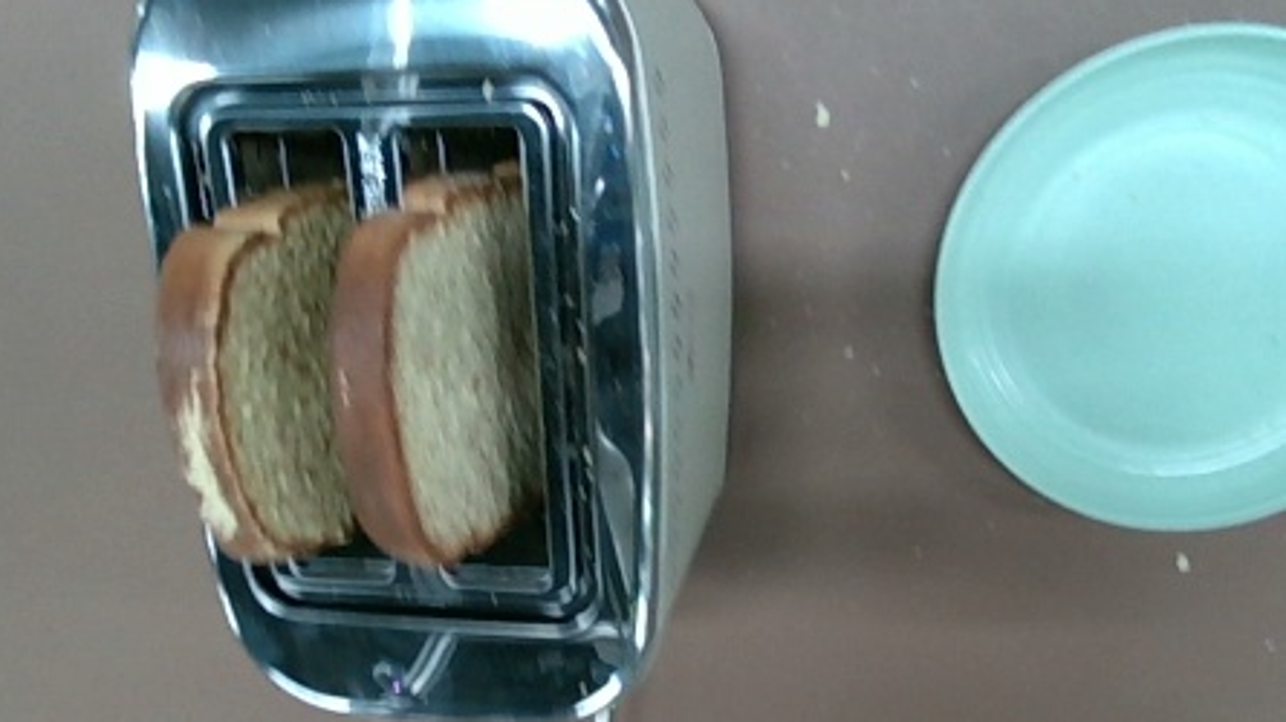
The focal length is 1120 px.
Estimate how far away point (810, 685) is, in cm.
55.4
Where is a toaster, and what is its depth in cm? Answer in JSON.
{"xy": [374, 41], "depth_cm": 29.8}
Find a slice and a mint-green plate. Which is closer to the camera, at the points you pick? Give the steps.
Slice: at (247, 284), depth ≈ 30.0 cm
Mint-green plate: at (1203, 270), depth ≈ 45.2 cm
Comparison: 30.0 < 45.2
Closer: slice
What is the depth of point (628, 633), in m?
0.357
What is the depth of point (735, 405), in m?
0.511
